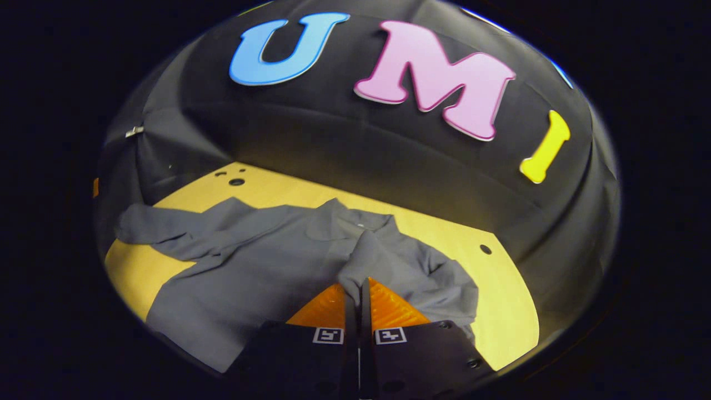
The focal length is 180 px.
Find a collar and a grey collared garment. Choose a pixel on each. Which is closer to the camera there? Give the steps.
Collar: pixel (331, 220), depth ≈ 40.6 cm
Grey collared garment: pixel (344, 246), depth ≈ 35.3 cm
Depths: 35.3 < 40.6
Answer: grey collared garment
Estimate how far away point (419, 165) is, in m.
0.439
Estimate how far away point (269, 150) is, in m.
0.473
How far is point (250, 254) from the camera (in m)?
0.278
